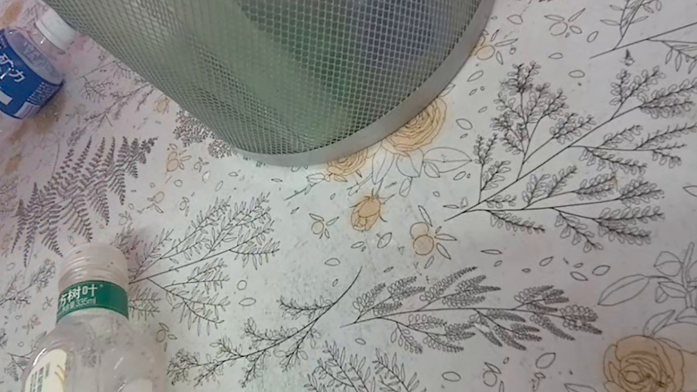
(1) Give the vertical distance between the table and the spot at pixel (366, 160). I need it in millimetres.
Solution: 0 millimeters.
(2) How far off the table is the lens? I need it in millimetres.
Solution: 245 millimeters.
